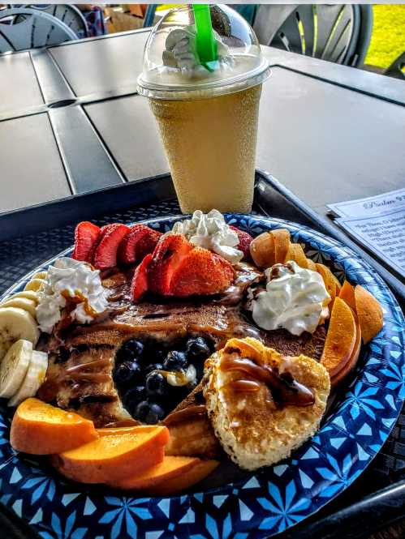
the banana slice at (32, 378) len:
1.4 inches
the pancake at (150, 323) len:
6.9 inches
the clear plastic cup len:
6.1 inches
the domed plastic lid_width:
3.3 inches
